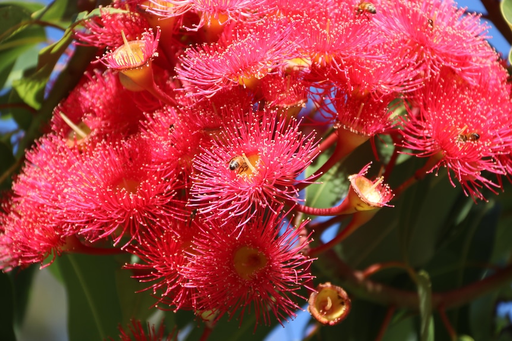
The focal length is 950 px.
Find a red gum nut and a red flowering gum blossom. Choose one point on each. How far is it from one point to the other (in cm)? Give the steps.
Red gum nut: pixel (329, 304), depth: about 40.7 cm
Red flowering gum blossom: pixel (249, 268), depth: about 40.2 cm
Difference across the image: about 3.8 cm
Depth difference = 40.7 - 40.2 = 0.5 cm
Straight-line distance = sqrt(difference across the image^2 + depth difference^2) = sqrt(3.8^2 + 0.5^2) = 3.8 cm
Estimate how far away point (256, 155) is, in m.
0.398
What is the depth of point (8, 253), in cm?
44.1
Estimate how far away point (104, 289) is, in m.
0.555
